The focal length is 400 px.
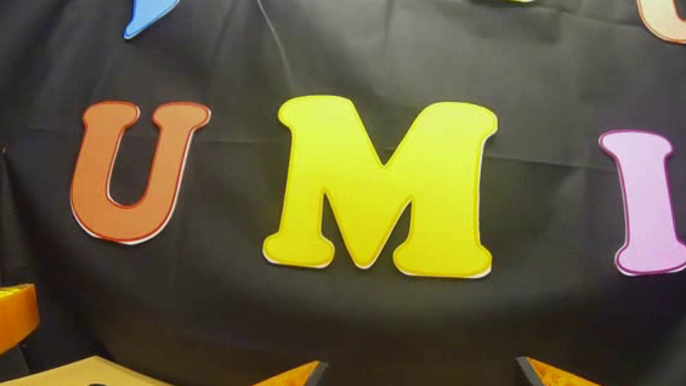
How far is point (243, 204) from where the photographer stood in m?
0.651

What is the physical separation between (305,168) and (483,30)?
18.99 inches

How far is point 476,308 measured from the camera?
56.7 cm

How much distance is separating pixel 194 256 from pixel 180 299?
0.097m

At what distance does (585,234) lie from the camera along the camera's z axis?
0.571 meters

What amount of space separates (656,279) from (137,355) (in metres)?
1.058

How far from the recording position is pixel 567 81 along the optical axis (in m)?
0.651

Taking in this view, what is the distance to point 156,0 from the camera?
2.626 ft

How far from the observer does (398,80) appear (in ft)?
2.230

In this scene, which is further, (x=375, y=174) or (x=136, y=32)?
(x=136, y=32)

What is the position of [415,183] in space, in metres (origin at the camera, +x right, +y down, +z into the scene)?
(0.118, -0.017, 0.621)

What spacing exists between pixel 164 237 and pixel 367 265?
373 mm

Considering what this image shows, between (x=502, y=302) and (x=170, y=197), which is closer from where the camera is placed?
(x=502, y=302)

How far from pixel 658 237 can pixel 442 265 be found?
1.402 feet

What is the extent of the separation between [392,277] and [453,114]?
0.332 m

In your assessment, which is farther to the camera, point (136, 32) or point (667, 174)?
point (136, 32)

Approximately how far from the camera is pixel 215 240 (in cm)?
64.2

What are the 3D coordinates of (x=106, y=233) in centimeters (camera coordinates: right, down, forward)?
(-48.4, 8.9, 67.3)

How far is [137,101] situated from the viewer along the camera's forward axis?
733mm

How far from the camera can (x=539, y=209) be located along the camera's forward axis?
1.944ft

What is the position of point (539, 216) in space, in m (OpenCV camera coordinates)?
(0.328, 0.046, 0.590)
